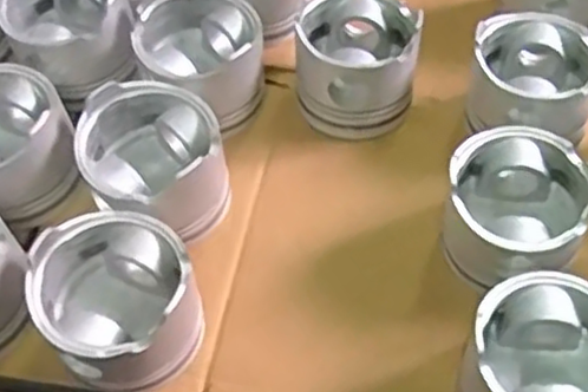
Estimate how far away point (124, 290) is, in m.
0.451
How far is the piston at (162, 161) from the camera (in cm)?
55.3
